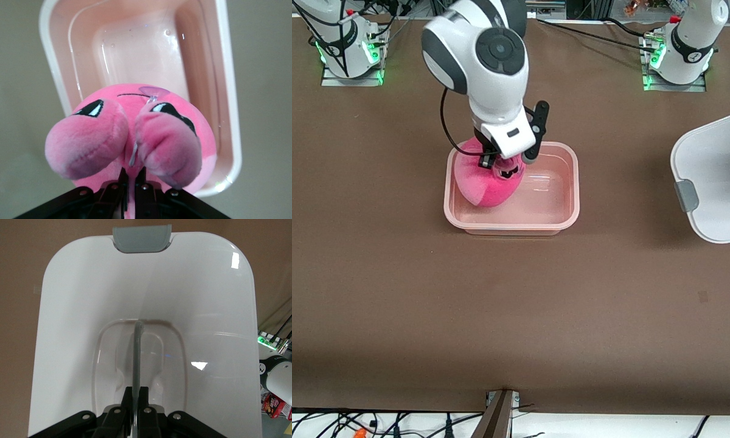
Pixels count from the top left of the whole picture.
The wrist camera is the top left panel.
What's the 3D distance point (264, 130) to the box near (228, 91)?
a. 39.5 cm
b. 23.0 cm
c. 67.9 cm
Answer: b. 23.0 cm
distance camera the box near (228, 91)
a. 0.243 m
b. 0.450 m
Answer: a. 0.243 m
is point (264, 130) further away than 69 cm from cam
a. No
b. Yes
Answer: a. No
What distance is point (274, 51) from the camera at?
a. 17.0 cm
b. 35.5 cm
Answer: b. 35.5 cm
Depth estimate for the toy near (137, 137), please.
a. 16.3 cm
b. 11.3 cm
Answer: b. 11.3 cm
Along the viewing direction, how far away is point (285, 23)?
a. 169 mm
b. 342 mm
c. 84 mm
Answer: b. 342 mm
